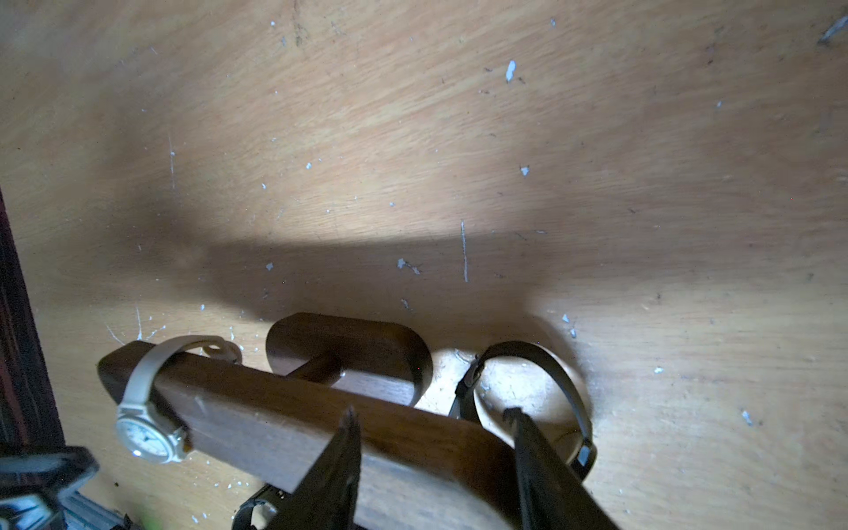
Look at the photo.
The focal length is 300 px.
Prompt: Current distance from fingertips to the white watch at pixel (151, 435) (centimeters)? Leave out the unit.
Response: 14.7

